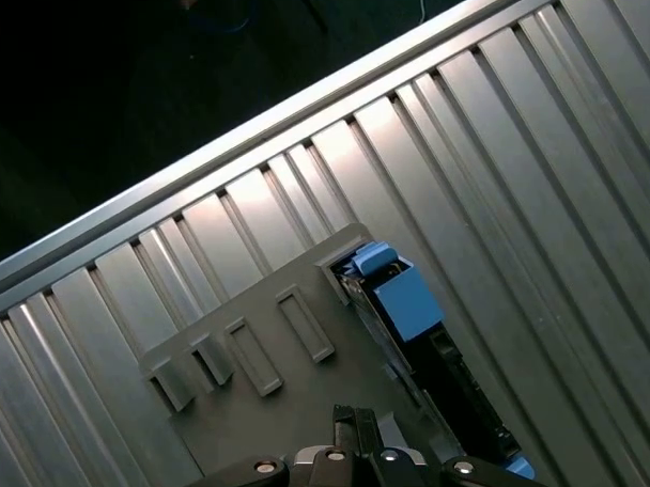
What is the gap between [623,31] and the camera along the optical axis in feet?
1.130

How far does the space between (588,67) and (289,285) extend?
0.302 m

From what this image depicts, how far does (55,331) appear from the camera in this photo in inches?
13.00

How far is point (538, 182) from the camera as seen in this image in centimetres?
34.0

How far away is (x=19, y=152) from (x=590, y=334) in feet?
4.567

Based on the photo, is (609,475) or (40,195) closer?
(609,475)

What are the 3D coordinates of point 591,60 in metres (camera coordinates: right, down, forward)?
(0.219, -0.151, 0.343)

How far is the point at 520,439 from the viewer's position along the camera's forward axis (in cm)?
33.2

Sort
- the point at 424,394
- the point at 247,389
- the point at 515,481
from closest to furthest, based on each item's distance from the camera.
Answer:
the point at 515,481 < the point at 424,394 < the point at 247,389

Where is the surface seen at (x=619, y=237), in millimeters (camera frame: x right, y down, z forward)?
(239, -5, 338)

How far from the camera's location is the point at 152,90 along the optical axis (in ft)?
3.863

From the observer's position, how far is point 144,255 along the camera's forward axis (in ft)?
1.103

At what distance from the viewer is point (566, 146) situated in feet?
1.118

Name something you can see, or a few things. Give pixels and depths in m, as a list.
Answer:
- disk (406, 298): 0.178 m
- plate (252, 412): 0.323 m

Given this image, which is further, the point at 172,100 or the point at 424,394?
the point at 172,100

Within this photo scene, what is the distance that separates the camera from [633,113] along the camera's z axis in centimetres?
34.1

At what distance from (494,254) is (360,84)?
175mm

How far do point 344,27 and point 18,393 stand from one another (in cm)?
116.7
